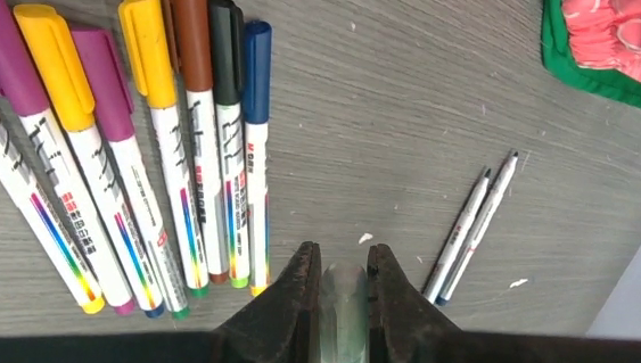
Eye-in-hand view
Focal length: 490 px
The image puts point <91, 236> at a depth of 20 cm.
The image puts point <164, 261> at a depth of 22 cm.
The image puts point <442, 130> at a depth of 30 cm.
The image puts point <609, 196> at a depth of 49 cm.
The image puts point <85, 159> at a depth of 18 cm.
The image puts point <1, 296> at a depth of 20 cm.
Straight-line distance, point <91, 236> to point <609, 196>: 49 cm.
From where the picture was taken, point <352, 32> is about 23 cm away.
